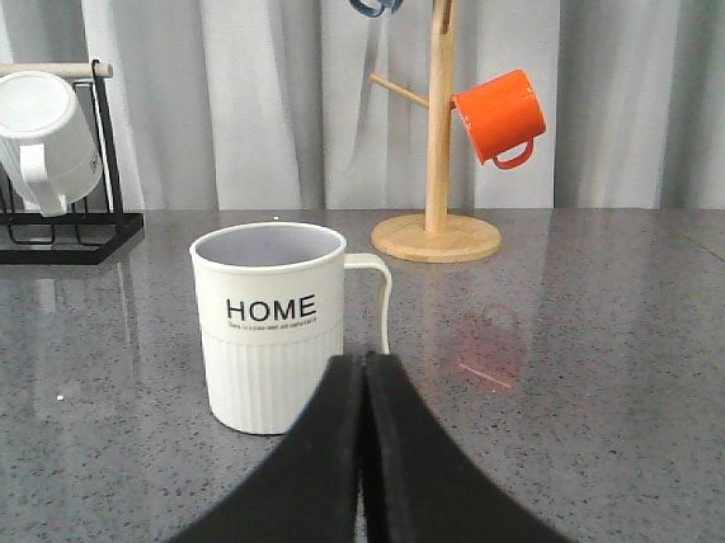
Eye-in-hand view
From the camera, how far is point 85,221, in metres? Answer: The distance between the lens and point 85,221 is 0.689 metres.
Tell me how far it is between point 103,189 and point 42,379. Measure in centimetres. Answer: The estimated distance from point 42,379 to point 103,189 is 34.2 centimetres.
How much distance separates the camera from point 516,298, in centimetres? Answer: Looking through the camera, point 516,298 is about 51.0 centimetres away.
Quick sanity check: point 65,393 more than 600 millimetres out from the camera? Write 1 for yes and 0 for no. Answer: 0
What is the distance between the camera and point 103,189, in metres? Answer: The estimated depth of point 103,189 from the camera is 0.685 metres.
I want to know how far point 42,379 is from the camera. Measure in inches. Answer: The camera sees point 42,379 at a depth of 15.5 inches.
